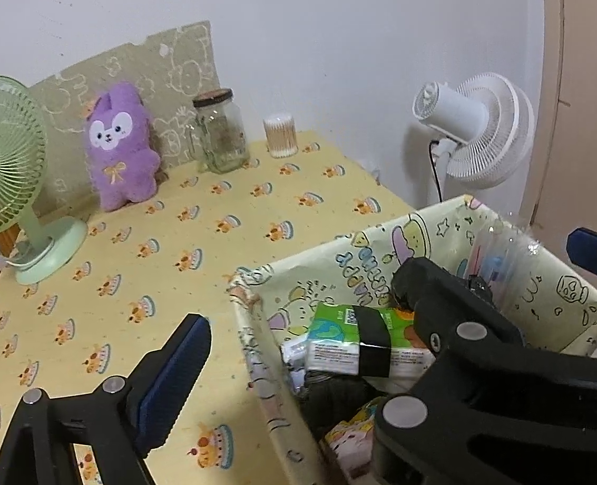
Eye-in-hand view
lens-to-point <349, 204> distance ... 16.5 in
lens-to-point <146, 369> distance ... 3.2 in
lens-to-point <297, 409> distance ... 6.7 in
lens-to-point <375, 331> distance ... 6.9 in
lens-to-point <203, 282> distance ... 13.6 in
lens-to-point <212, 227> distance ... 16.8 in
estimated depth of point <299, 264> ... 7.9 in
